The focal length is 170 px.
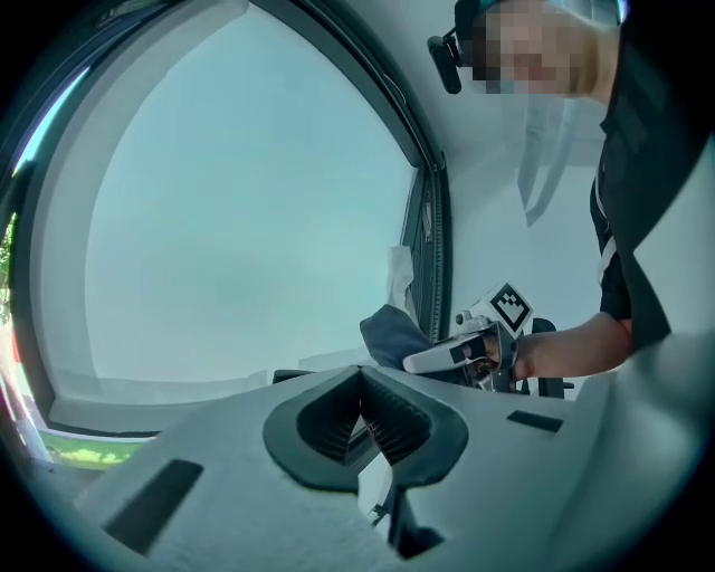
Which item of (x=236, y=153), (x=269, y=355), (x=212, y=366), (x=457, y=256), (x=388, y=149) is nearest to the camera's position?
(x=236, y=153)

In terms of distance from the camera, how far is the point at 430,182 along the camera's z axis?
56.2cm

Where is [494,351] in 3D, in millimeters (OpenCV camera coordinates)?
(168, 84, 168)

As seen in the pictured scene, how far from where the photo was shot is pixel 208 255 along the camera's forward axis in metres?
0.18

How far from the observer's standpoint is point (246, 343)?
242mm

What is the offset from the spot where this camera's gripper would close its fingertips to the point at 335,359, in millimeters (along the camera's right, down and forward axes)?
(-69, 146, 312)

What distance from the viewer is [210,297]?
7.65 inches

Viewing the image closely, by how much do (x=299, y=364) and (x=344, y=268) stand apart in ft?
0.79

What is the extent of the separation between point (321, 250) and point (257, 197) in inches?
6.12

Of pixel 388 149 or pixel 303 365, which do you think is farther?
pixel 388 149

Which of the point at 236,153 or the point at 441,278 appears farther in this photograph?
the point at 441,278

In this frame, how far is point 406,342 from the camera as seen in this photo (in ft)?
0.69

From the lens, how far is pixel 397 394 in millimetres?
72

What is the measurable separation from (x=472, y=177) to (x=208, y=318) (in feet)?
2.81

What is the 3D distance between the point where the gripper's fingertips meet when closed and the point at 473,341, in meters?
0.15

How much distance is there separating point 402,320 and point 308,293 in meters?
0.20

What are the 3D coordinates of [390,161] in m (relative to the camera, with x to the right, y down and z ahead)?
(0.102, -0.395, 0.468)

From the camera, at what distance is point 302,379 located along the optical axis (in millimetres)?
84

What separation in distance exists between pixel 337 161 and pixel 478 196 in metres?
0.51

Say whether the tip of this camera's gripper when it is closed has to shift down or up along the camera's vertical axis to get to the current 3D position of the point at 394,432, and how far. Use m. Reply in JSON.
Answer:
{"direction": "down", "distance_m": 0.026}

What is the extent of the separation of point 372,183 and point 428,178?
30.7cm

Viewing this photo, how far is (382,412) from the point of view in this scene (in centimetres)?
8.0

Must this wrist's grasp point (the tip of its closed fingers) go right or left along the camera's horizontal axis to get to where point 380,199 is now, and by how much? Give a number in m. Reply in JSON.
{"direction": "right", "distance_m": 0.055}

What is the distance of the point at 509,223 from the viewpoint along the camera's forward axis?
42.2cm

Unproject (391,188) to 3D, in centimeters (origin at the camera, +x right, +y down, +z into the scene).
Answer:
(10.6, -30.9, 49.5)

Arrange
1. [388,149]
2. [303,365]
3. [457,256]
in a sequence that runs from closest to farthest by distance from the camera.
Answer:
[303,365], [388,149], [457,256]

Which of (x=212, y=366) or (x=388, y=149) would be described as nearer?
(x=212, y=366)
